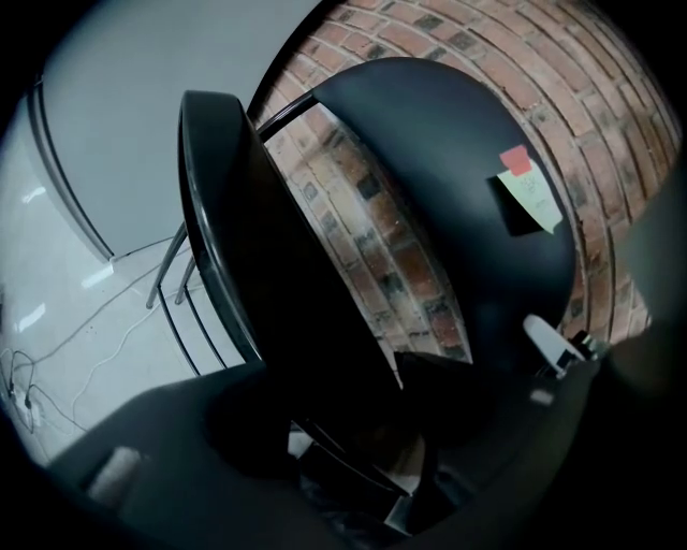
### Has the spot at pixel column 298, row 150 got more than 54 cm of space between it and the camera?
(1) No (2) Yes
1

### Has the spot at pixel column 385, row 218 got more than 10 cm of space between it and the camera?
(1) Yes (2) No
1

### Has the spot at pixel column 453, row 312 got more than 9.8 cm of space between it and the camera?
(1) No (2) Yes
2

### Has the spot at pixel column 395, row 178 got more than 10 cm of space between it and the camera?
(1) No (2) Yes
2

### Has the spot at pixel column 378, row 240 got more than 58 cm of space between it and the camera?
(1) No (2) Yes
1

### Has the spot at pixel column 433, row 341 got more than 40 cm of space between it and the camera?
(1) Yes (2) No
2

